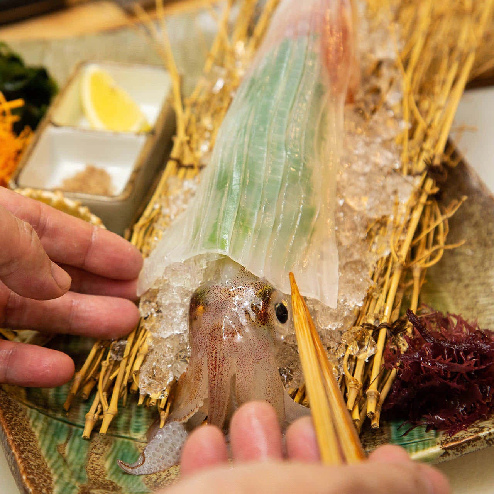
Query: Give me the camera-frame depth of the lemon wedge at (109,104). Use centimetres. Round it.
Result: approximately 48 cm
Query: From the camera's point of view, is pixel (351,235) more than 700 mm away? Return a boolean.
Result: false
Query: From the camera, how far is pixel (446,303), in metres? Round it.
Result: approximately 0.39 m
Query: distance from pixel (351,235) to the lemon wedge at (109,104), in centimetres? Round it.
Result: approximately 20 cm
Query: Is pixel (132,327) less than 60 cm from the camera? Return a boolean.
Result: true
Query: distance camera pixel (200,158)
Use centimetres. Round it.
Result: approximately 44 cm
